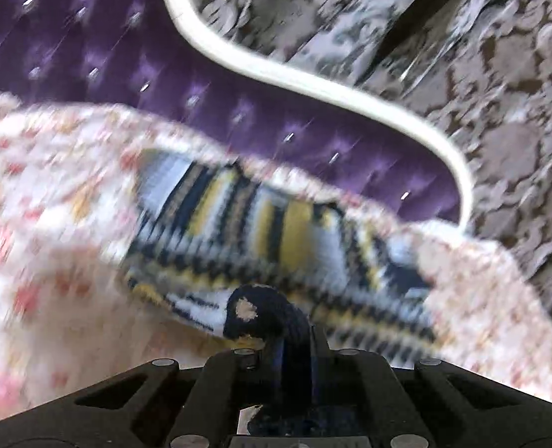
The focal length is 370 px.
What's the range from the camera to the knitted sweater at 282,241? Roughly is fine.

Its depth is about 0.42 m.

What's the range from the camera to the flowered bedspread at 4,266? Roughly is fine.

Its depth is about 0.22 m.

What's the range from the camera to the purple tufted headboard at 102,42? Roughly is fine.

Its depth is about 0.51 m.

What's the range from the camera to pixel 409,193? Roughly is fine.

Its depth is about 0.72 m.

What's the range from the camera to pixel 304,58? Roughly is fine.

Its depth is about 0.62 m.

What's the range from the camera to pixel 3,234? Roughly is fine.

Its depth is about 0.24 m.

